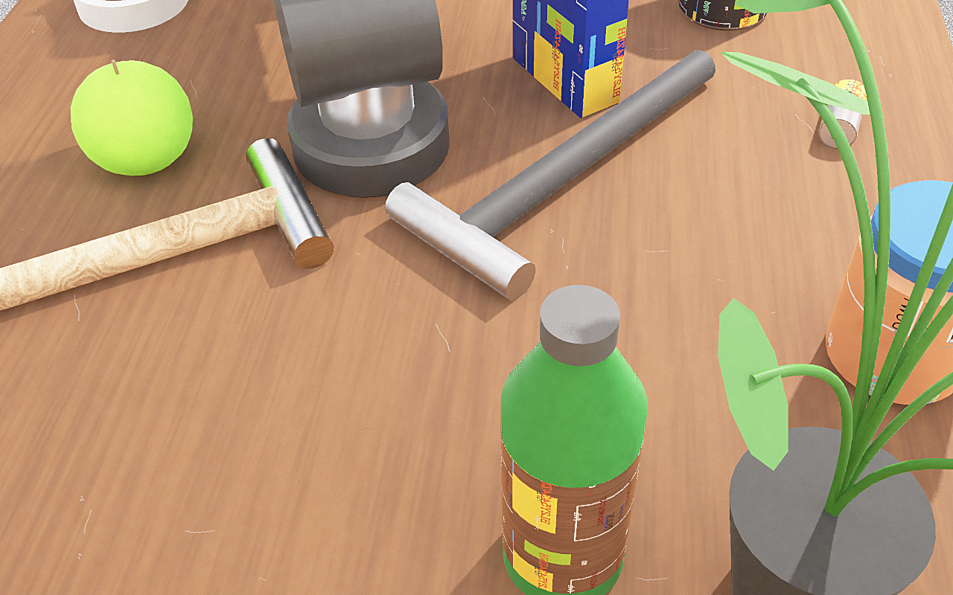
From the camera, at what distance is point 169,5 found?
860 mm

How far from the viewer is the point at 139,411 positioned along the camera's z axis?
0.58 metres

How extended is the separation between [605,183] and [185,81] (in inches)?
13.58

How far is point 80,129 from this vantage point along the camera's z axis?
0.68m

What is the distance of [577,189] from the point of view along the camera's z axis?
704mm

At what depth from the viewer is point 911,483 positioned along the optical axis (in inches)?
17.63

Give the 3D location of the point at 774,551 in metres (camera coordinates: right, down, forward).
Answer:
(0.125, 0.106, 0.427)

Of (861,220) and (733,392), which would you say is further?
(861,220)

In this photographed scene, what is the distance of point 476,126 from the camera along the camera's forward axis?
2.478ft

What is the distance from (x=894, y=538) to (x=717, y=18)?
510 millimetres

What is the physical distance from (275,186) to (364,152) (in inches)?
2.49

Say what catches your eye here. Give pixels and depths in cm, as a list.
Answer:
- bottle (570, 450): 40.2 cm

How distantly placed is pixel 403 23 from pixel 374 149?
9.1 centimetres

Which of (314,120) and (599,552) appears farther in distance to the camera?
(314,120)

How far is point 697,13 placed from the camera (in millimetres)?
829

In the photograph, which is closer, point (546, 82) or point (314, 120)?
point (314, 120)

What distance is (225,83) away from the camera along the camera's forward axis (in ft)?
2.63

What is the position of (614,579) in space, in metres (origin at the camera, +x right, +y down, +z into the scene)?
(0.067, 0.137, 0.497)
